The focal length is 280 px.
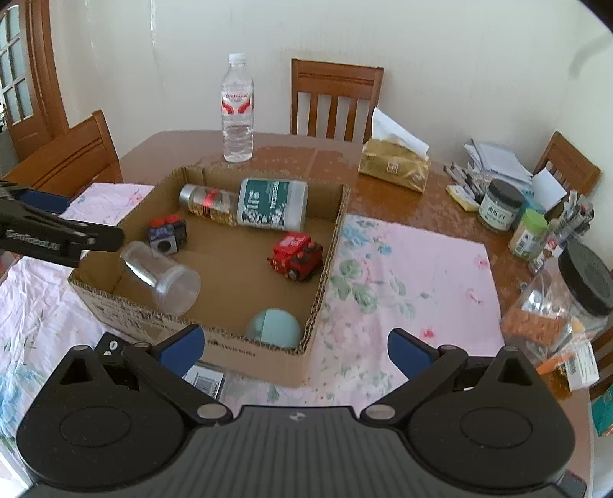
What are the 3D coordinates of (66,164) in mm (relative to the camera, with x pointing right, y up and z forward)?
(-544, 233, 479)

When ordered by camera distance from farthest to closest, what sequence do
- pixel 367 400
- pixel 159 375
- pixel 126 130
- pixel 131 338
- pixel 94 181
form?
pixel 126 130 → pixel 94 181 → pixel 131 338 → pixel 367 400 → pixel 159 375

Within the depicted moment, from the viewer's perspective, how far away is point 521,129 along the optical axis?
3.061 feet

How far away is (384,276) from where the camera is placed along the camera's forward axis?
0.343 metres

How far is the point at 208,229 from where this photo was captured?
37.4 cm

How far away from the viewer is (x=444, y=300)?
1.040 feet

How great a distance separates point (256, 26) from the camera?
2.990ft

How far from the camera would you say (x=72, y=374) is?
6.3 centimetres

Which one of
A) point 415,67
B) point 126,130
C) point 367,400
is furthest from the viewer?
point 126,130

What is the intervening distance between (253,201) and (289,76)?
1045 mm

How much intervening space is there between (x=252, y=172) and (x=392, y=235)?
217mm

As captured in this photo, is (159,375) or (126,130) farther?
(126,130)

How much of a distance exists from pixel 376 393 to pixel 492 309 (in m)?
0.203

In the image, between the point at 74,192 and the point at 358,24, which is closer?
the point at 74,192

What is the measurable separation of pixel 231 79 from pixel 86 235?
42.1 centimetres

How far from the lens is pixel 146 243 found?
0.344 m

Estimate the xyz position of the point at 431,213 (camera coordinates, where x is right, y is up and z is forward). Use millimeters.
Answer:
(231, 86, 446)

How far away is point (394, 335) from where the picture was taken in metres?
0.124

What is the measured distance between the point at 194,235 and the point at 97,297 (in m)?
0.169

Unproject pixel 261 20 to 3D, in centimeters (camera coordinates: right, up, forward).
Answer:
(-15.0, 104.7, 89.0)

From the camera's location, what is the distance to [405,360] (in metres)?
0.111

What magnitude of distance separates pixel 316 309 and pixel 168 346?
0.446 feet

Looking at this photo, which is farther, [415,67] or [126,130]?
[126,130]
